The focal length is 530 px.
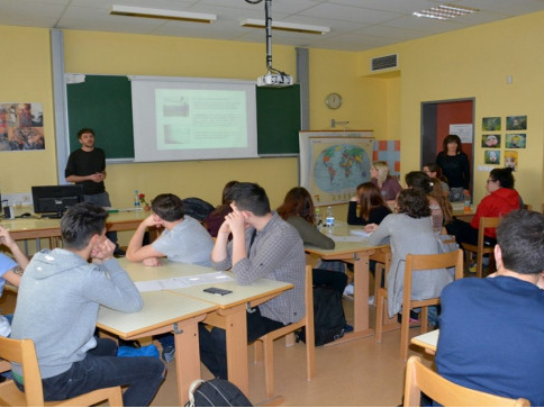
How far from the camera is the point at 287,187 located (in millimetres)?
8915

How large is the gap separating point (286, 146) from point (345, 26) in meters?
2.25

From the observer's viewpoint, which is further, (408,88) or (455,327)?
(408,88)

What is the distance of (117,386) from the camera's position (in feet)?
8.25

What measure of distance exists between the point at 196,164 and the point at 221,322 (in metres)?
5.30

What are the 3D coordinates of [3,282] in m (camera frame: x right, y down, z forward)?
(-1.47, 0.43, 2.90)

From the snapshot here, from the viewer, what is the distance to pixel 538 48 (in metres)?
6.62

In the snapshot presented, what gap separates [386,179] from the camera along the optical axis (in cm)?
678

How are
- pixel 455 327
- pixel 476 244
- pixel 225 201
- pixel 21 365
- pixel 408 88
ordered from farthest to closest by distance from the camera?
1. pixel 408 88
2. pixel 476 244
3. pixel 225 201
4. pixel 21 365
5. pixel 455 327

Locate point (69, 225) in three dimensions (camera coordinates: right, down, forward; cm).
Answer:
(-95, 10, 247)

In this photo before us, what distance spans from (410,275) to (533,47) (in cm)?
453

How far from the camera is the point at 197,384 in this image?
2343 mm

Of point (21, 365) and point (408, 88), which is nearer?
point (21, 365)

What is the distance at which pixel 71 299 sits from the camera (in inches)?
89.5

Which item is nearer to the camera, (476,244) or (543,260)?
(543,260)

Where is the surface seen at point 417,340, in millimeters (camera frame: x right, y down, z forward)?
(634, 592, 2306)

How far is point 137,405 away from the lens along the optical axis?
2635 millimetres

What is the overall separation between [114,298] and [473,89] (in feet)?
21.4

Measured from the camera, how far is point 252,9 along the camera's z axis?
20.2ft

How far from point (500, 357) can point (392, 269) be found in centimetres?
232

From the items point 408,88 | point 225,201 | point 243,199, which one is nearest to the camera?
point 243,199

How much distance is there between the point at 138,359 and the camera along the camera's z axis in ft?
8.58

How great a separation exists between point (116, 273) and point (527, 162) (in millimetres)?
6036
